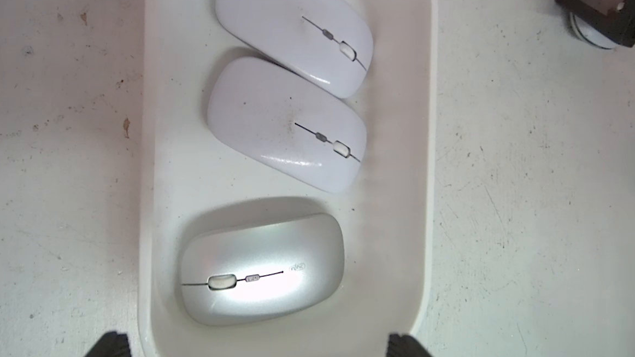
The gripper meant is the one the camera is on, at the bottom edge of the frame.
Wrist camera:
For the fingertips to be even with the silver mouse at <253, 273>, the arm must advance 10.4cm.
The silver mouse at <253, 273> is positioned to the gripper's left.
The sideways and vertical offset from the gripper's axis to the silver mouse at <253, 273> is 1.1cm left and 7.5cm down.
